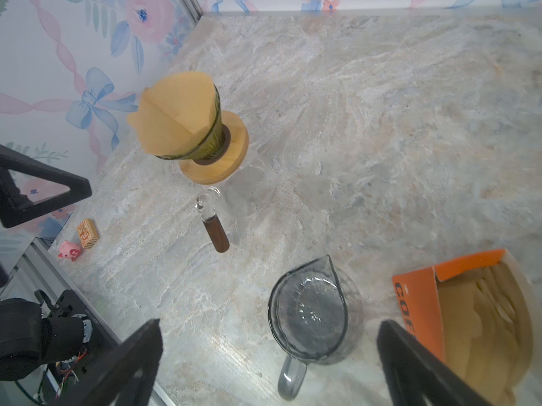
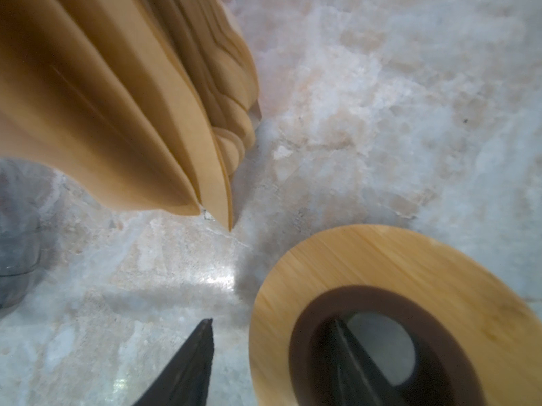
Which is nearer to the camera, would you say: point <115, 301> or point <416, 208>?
point <416, 208>

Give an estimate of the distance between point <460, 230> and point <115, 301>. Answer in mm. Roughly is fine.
173

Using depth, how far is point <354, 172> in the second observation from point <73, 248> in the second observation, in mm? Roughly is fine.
152

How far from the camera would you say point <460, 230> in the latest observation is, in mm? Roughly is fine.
95

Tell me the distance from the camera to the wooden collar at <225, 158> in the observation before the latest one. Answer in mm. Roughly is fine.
283

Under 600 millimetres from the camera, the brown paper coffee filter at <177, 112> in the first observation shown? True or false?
True

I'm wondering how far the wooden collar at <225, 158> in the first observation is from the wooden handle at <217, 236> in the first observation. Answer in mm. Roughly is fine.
102

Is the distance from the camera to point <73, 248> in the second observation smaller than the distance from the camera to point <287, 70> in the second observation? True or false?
False

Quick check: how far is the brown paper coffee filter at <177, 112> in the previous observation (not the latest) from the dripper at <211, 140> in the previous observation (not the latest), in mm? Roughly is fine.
64

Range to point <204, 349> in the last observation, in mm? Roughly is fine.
77

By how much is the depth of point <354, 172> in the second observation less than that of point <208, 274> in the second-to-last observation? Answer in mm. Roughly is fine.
274

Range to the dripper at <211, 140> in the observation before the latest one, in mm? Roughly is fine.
250

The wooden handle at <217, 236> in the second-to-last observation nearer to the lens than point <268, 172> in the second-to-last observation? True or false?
True

